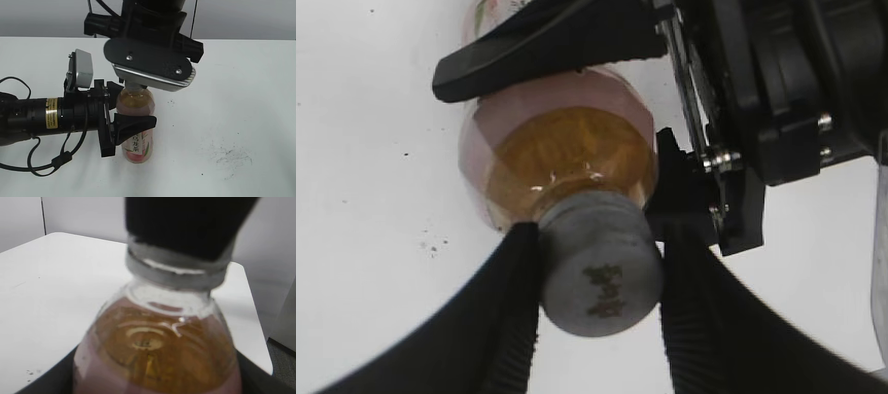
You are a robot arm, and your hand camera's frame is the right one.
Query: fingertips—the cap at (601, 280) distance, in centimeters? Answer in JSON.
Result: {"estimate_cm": 1.3}
